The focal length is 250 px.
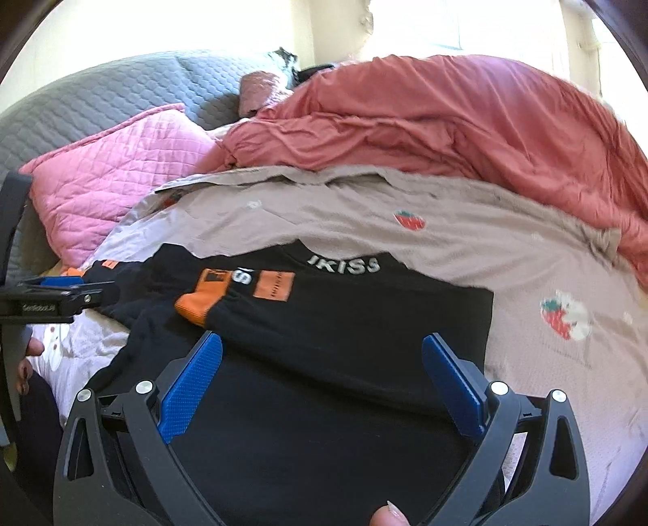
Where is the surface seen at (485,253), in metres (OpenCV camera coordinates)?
(0.252, -0.019, 0.324)

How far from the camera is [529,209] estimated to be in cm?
36.8

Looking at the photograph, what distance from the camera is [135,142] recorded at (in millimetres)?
546

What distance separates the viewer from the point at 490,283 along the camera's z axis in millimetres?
280

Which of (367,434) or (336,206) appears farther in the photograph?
(336,206)

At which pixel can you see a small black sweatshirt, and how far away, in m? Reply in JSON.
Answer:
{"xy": [344, 344], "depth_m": 0.231}

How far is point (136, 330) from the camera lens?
22.2 cm

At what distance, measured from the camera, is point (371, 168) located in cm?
49.9

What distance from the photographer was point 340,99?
1.776ft

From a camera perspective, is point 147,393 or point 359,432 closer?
point 147,393

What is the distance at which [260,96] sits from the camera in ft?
3.053

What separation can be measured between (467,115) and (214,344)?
64.2 centimetres

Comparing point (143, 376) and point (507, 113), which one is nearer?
point (143, 376)

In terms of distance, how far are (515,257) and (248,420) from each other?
0.425 m

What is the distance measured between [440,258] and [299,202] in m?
0.287

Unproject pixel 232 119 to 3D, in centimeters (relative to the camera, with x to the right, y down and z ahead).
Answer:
(-44.5, -73.0, 101.9)

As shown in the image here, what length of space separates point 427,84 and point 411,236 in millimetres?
403

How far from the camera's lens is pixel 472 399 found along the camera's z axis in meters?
0.062
